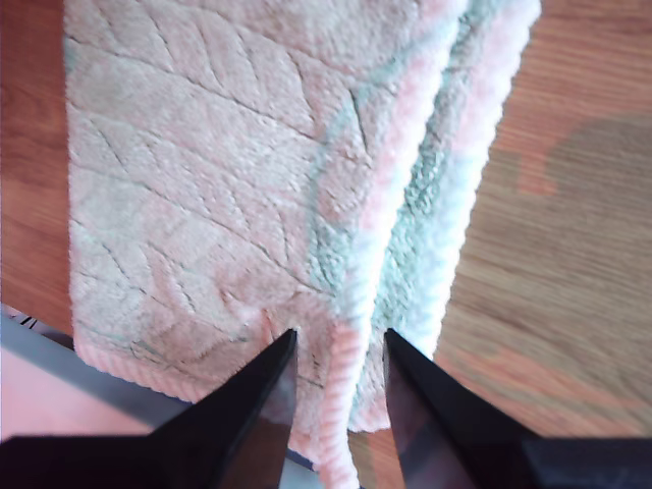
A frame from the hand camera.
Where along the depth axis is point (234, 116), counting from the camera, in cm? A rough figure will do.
14 centimetres or so.
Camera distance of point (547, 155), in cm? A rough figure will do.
The camera is 12 centimetres from point (547, 155).
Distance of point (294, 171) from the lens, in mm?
Roughly 141 millimetres from the viewpoint.
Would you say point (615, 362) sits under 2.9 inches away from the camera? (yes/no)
No
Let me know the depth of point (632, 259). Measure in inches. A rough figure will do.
Close to 5 inches.
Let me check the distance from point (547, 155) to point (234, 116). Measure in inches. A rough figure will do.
Best guess: 4 inches.
